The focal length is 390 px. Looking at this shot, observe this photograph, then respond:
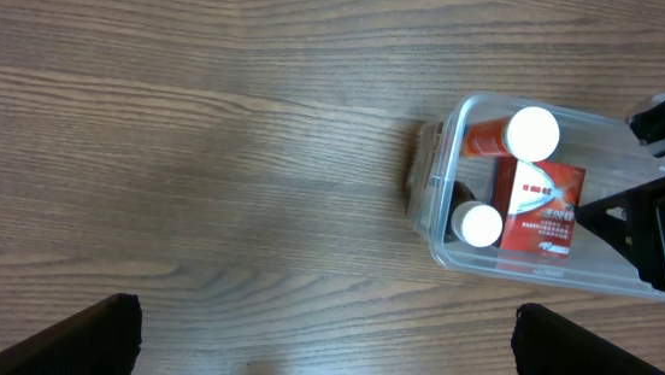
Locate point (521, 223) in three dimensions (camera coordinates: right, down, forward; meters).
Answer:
(0.172, 0.033, 0.359)

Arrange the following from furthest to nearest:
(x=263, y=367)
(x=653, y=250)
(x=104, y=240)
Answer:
(x=263, y=367) > (x=104, y=240) > (x=653, y=250)

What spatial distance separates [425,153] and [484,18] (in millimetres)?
148

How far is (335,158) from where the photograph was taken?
1.213ft

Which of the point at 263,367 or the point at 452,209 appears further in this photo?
the point at 263,367

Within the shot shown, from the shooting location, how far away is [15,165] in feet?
1.092

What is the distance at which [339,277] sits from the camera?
0.381m

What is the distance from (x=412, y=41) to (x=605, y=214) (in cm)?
22.4

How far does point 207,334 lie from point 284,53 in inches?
10.69

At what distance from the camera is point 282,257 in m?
0.372

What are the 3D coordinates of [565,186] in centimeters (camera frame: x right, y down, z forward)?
(21.4, -0.1, 36.1)

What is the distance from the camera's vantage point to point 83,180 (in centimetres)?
34.1

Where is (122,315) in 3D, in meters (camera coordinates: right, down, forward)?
(-0.047, 0.029, 0.087)

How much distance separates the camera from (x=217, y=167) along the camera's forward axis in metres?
0.356

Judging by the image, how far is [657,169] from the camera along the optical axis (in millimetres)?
415

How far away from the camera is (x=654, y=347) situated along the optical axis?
1.435ft

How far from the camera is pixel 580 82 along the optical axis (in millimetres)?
397

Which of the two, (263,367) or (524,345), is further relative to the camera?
(263,367)

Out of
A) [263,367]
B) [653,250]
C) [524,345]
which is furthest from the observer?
[263,367]

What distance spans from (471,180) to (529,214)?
0.200 feet

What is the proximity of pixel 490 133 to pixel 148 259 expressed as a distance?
1.010ft

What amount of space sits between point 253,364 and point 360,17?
0.344 meters

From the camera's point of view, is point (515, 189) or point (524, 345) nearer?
point (524, 345)
